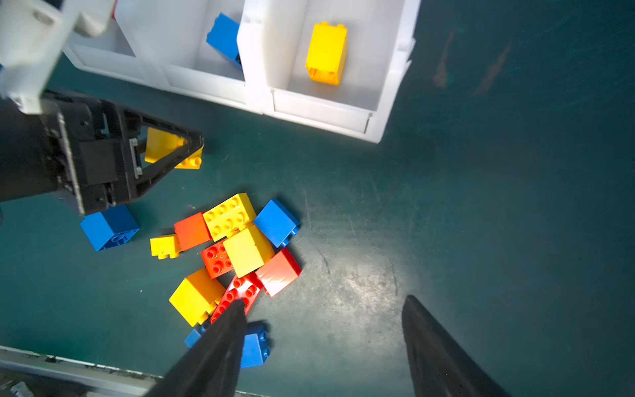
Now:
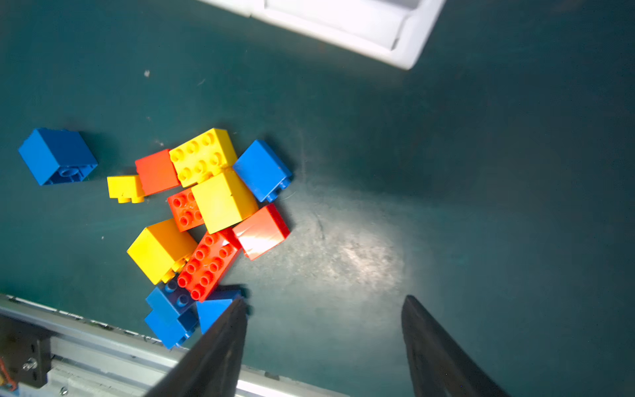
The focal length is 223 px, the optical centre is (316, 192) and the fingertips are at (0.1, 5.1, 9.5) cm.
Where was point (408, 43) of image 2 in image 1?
[374, 129]
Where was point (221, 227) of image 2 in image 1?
[248, 271]
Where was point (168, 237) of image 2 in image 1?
[202, 284]
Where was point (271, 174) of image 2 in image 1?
[283, 224]
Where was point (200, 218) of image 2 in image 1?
[230, 266]
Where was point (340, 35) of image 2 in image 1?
[328, 126]
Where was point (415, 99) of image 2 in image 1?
[387, 159]
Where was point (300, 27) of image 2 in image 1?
[299, 121]
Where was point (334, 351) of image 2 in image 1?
[347, 372]
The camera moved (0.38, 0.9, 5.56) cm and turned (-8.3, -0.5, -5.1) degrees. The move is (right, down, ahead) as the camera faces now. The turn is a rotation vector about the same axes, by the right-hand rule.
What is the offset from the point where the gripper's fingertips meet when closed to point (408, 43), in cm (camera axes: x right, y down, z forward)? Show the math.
Match in image 1: (374, 129)
Lens distortion: small
Corrected for the turn = (374, 129) rotated by (8.3, 0.5, 5.1) degrees = (386, 98)
Parallax in y = 98 − 43 = 55 px
Pixels from centre = 98 − 192 = -94 px
Depth = (focal length × move down − pixels from centre × move ahead) / parallax = (223 × 0.9 − (-94) × 5.56) / 55 = (200.7 − (-522.64)) / 55 = 723.34 / 55 = 13.2 cm
Right of the camera ≈ 5.5 cm
Down from the camera ≈ -8.2 cm
Offset = (right, down, depth) − fingertips = (5.5, -8.2, 13.2) − (0.1, 5.1, 9.5) = (5.4, -13.3, 3.7) cm
Between the fingers? no
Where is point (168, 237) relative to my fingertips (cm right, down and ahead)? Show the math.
Match in image 1: (202, 284)
Lens distortion: small
Corrected for the turn = (202, 284) rotated by (8.3, 0.5, 5.1) degrees = (203, 238)
Parallax in x = 203 − 168 = 35 px
Pixels from centre = 203 − 316 = -113 px
Depth = (focal length × move right − pixels from centre × move ahead) / parallax = (223 × 0.38 − (-113) × 5.56) / 35 = (84.74 − (-628.28)) / 35 = 713.02 / 35 = 20.4 cm
Right of the camera ≈ -13.6 cm
Down from the camera ≈ 3.9 cm
Offset = (right, down, depth) − fingertips = (-13.6, 3.9, 20.4) − (0.1, 5.1, 9.5) = (-13.7, -1.2, 10.9) cm
Between the fingers? no
